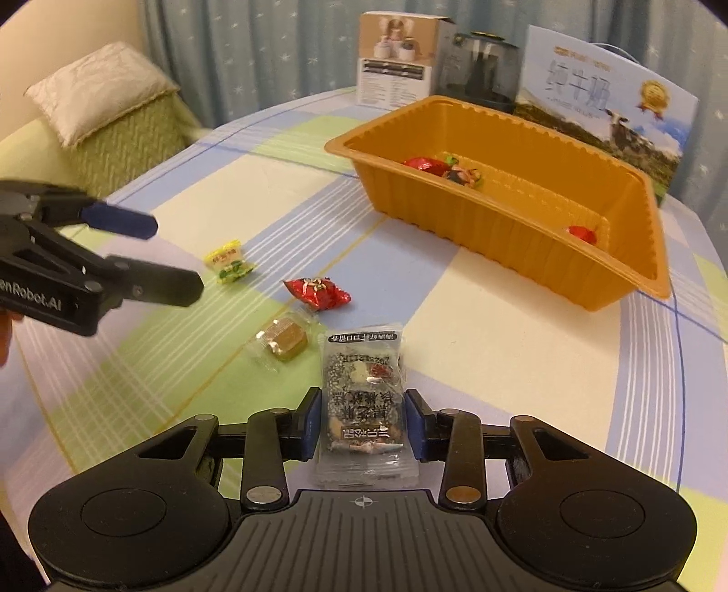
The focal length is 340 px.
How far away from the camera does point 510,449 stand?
0.081 m

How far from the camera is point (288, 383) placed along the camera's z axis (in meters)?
0.179

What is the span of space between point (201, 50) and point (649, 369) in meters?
1.424

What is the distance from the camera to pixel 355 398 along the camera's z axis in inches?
5.34

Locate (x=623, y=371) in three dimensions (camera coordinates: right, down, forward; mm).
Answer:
(179, 38, 182)

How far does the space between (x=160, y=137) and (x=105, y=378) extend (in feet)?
3.328

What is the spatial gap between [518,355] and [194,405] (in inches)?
7.53

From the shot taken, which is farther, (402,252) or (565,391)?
(402,252)

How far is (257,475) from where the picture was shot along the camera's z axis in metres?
0.063

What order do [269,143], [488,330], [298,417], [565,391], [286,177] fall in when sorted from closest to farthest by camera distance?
1. [298,417]
2. [565,391]
3. [488,330]
4. [286,177]
5. [269,143]

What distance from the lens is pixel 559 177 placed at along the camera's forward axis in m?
0.305

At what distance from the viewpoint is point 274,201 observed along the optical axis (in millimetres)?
300

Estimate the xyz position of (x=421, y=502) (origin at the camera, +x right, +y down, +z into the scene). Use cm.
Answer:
(1.1, 3.4, 5.6)

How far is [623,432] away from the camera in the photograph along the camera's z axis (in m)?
0.153

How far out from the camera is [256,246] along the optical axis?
0.256 m

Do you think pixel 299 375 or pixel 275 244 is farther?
pixel 275 244

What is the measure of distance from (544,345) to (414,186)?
14.1 cm

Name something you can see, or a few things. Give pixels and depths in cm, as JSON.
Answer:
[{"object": "orange tray", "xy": [510, 246], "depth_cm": 22.1}]
